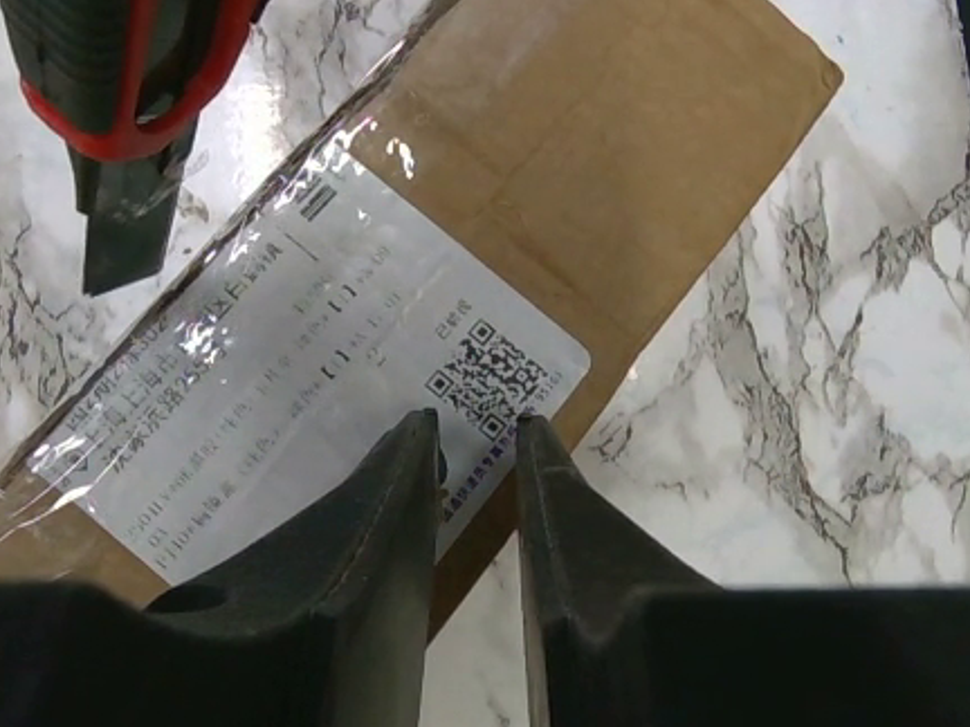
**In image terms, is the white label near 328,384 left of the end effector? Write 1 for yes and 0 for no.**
1

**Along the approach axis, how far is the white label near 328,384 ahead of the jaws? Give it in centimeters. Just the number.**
0.7

